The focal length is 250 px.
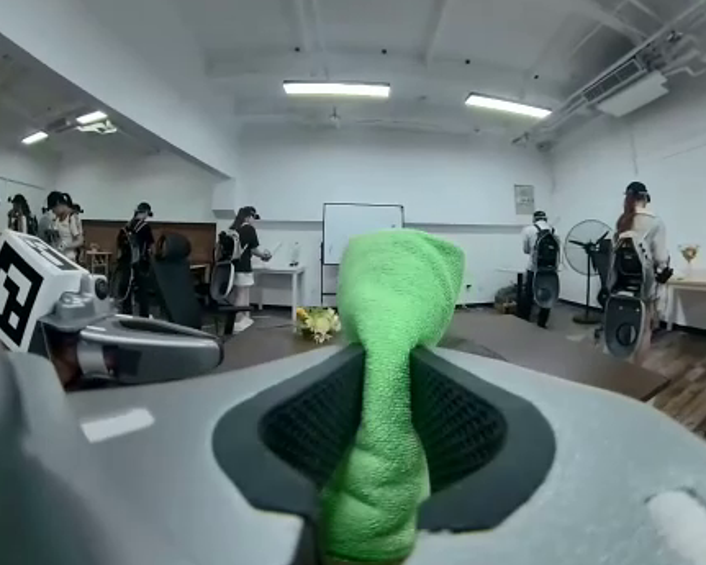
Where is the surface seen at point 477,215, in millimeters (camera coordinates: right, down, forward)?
(2061, -1060, 3665)

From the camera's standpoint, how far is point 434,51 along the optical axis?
6.440 feet

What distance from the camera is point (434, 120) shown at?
3.11 m

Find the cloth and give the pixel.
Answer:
(390, 379)

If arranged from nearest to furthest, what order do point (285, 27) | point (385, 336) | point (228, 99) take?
point (385, 336) → point (285, 27) → point (228, 99)

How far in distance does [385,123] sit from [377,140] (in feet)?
0.98

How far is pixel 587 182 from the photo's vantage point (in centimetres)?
266.2

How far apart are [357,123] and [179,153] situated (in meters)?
2.64

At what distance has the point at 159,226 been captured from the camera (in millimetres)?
3810

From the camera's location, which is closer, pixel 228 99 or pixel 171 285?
pixel 171 285

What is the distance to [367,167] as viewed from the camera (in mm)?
3612

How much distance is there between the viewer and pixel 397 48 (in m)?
2.00

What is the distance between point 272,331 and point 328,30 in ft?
9.66

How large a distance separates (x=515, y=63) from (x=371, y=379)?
373.5 cm

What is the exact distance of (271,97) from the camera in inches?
116.25

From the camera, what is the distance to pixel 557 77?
1878mm

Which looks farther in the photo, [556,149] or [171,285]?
[556,149]

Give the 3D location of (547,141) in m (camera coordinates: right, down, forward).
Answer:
(3.613, -2.471, 3.234)
